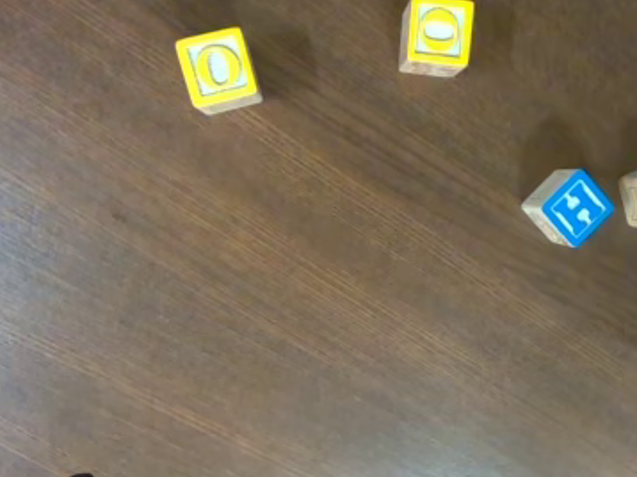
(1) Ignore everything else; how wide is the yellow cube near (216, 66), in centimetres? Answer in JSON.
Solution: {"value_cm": 3.0}
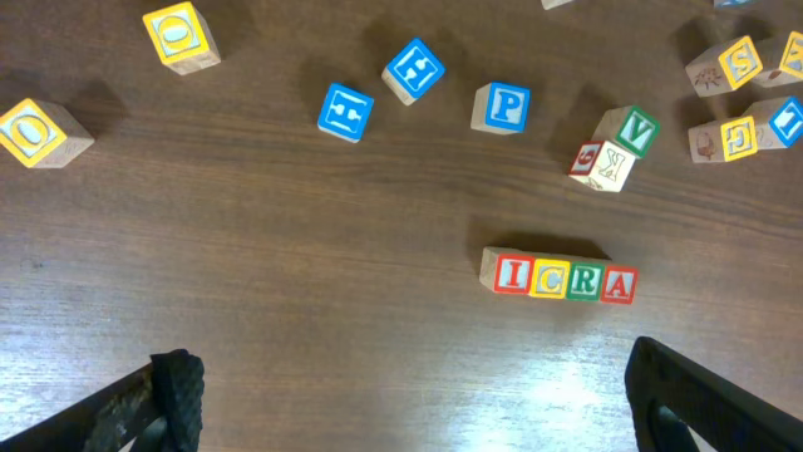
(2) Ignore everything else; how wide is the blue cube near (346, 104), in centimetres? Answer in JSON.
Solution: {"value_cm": 2.9}
